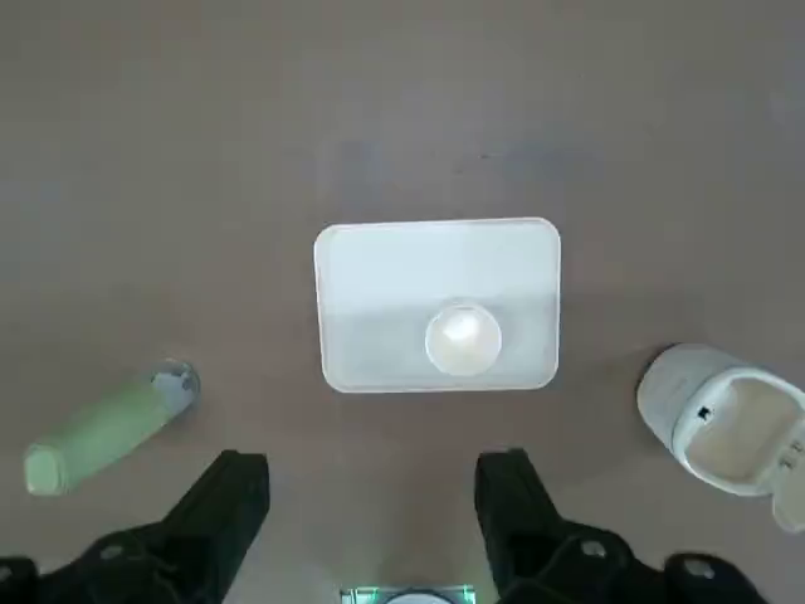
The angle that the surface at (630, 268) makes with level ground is 0°.
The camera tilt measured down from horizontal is 79°.
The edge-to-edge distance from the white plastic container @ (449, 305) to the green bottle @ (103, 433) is 172 mm.
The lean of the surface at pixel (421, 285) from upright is 90°.
